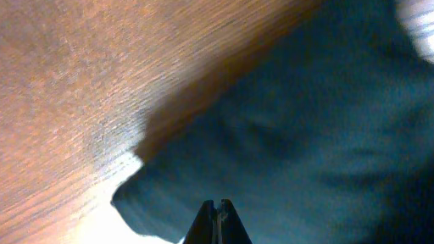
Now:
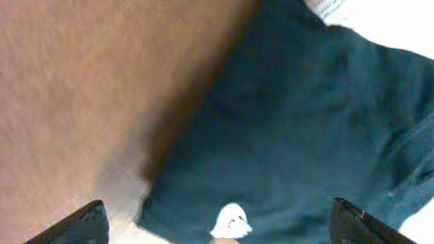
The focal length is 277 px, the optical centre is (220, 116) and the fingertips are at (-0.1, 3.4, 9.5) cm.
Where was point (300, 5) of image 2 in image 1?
[383, 16]
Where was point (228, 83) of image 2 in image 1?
[242, 101]
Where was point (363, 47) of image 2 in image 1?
out of view
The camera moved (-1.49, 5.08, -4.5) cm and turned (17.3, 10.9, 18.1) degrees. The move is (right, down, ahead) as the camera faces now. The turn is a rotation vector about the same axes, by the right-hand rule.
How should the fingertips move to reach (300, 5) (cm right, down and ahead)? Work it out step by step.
Match in image 1: (383, 16)
Lens distortion: small
Without the rotation = (383, 16) rotated by (-17.3, -10.9, -18.1) degrees = (290, 76)
Disparity in y = 76 - 5 = 71 px
Pixels from centre = 76 - 116 = -40 px
Depth = (focal length * move down - pixels from centre * move ahead) / disparity = (277 * 5.08 - (-40) * (-4.5)) / 71 = (1407.16 - 180) / 71 = 1227.16 / 71 = 17.3 cm
Right of the camera = (x - centre x) * depth / focal length = (300 - 220) * 17.3 / 277 = 5.0 cm
Down from the camera = (y - centre y) * depth / focal length = (5 - 116) * 17.3 / 277 = -6.9 cm
From the fingertips = (right, down, depth) - fingertips = (5.0, -6.9, 17.3) - (-0.1, 3.4, 9.5) = (5.1, -10.3, 7.8) cm
Would the fingertips close on that exact spot? no
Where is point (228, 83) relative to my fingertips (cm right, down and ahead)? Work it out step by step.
Match in image 1: (242, 101)
Lens distortion: small
Without the rotation = (242, 101) rotated by (-17.3, -10.9, -18.1) degrees = (197, 187)
Disparity in y = 187 - 83 = 104 px
Pixels from centre = 187 - 116 = 71 px
Depth = (focal length * move down - pixels from centre * move ahead) / disparity = (277 * 5.08 - 71 * (-4.5)) / 104 = (1407.16 - (-319.5)) / 104 = 1726.66 / 104 = 16.6 cm
Right of the camera = (x - centre x) * depth / focal length = (228 - 220) * 16.6 / 277 = 0.5 cm
Down from the camera = (y - centre y) * depth / focal length = (83 - 116) * 16.6 / 277 = -2.0 cm
From the fingertips = (right, down, depth) - fingertips = (0.5, -2.0, 16.6) - (-0.1, 3.4, 9.5) = (0.6, -5.4, 7.1) cm
Would the fingertips close on that exact spot? no
